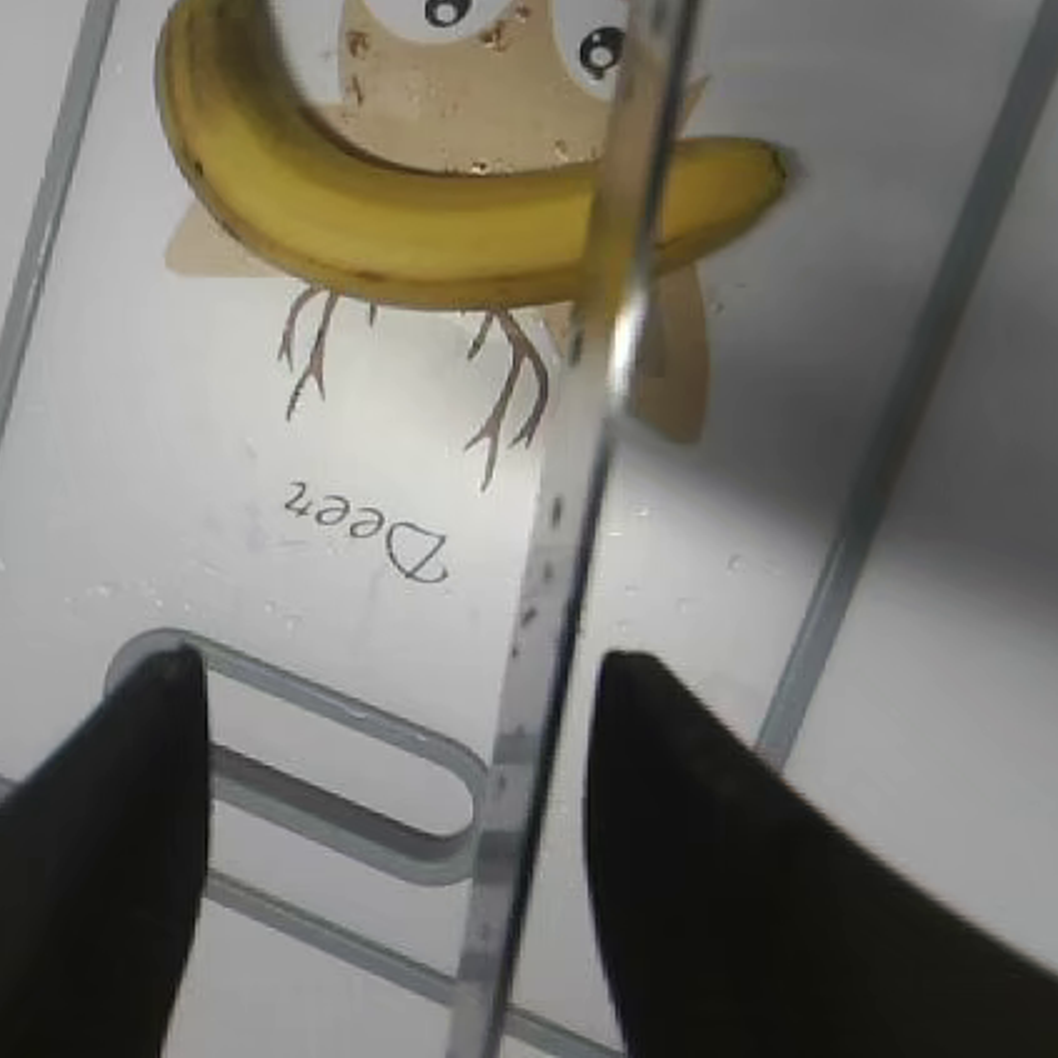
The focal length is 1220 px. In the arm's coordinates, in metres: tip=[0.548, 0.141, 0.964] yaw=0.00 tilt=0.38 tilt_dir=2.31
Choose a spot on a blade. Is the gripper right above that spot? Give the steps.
Blade: pixel (473, 1014)
Where the gripper would land: (579, 491)
Error right in the picture ≈ -0.026 m
Error up in the picture ≈ -0.143 m
Picture right, in the arm's axes = (cos(yaw), sin(yaw)) = (cos(0.00), sin(0.00)) = (1.000, 0.000)
Picture up, in the arm's axes = (-sin(yaw), cos(yaw)) = (0.000, 1.000)
Move = error right × picture right + error up × picture up = -0.026 × (1.000, 0.000) + (-0.143) × (0.000, 1.000) = (-0.026, -0.143) m
Target = tip + move = (0.548, 0.141) + (-0.026, -0.143) = (0.522, -0.002) m
Length of the move = √((-0.026)² + (-0.143)²) = 0.145 m
Lined up (within 0.02 m)? 0.145 ≥ 0.02, so no
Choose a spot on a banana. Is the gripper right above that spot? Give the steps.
Banana: pixel (373, 231)
Where the gripper would land: (579, 491)
Error right in the picture ≈ -0.044 m
Error up in the picture ≈ 0.061 m
Picture right, in the arm's axes = (cos(yaw), sin(yaw)) = (cos(0.00), sin(0.00)) = (1.000, 0.000)
Picture up, in the arm's axes = (-sin(yaw), cos(yaw)) = (0.000, 1.000)
Move = error right × picture right + error up × picture up = -0.044 × (1.000, 0.000) + 0.061 × (0.000, 1.000) = (-0.044, 0.061) m
Target = tip + move = (0.548, 0.141) + (-0.044, 0.061) = (0.504, 0.202) m
Length of the move = √((-0.044)² + 0.061²) = 0.075 m
Lined up (within 0.02 m)? 0.075 ≥ 0.02, so no
